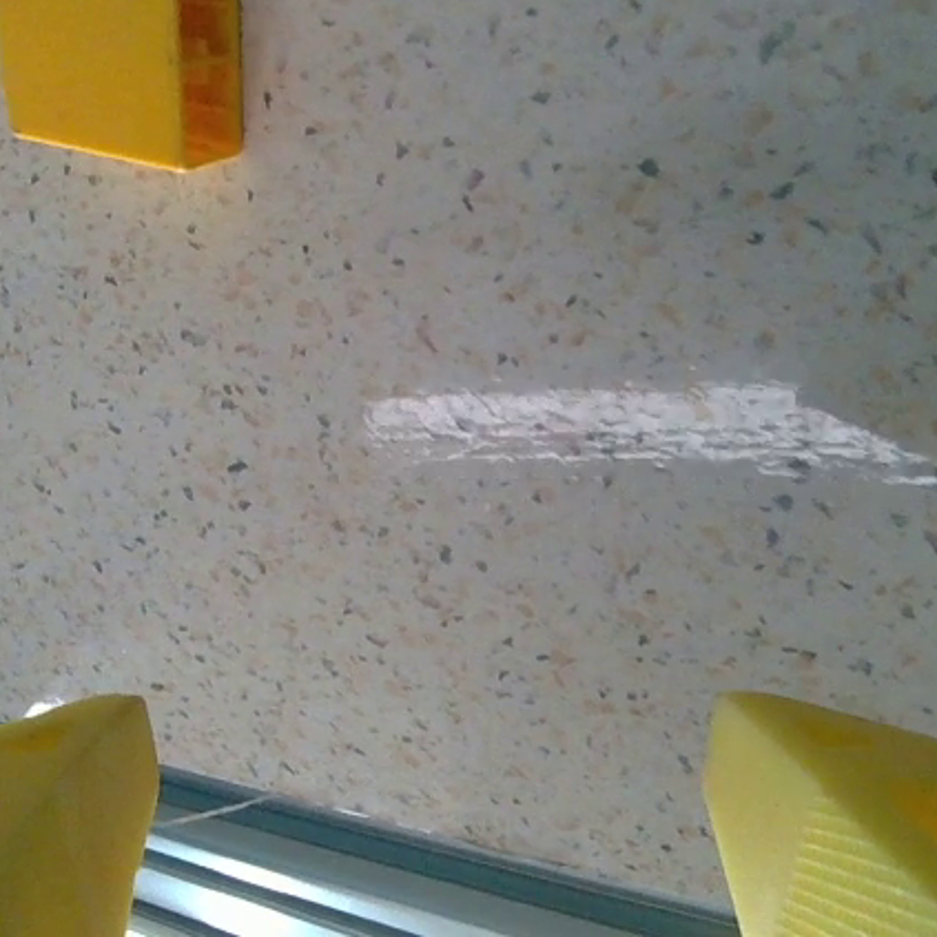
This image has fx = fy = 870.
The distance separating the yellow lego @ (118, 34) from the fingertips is 10.9 cm.
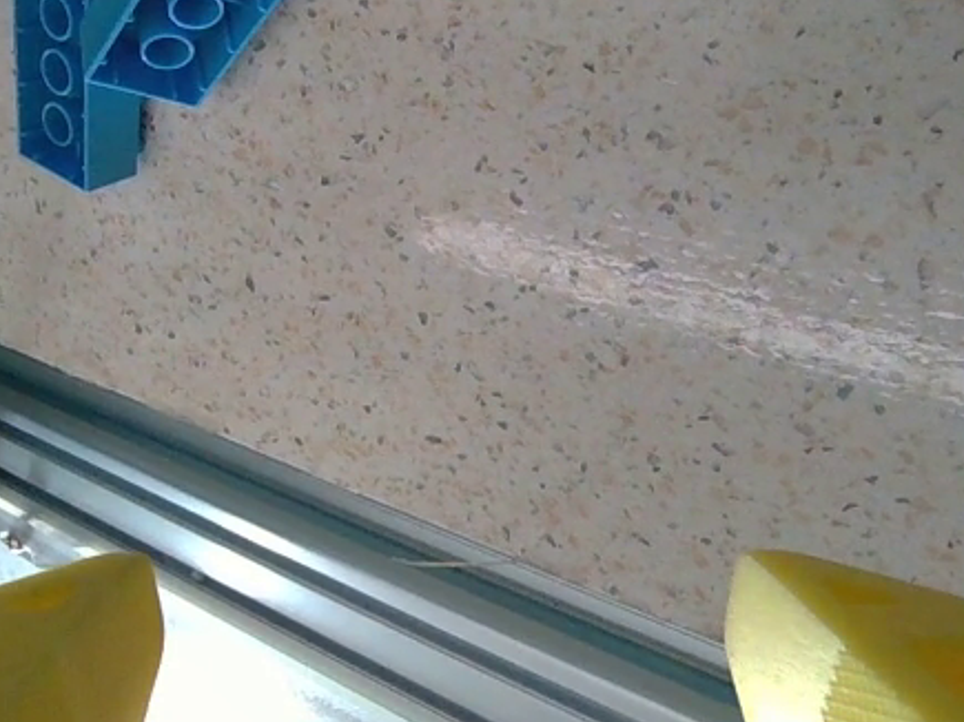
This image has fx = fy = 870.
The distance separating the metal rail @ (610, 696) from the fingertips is 18.4 cm.
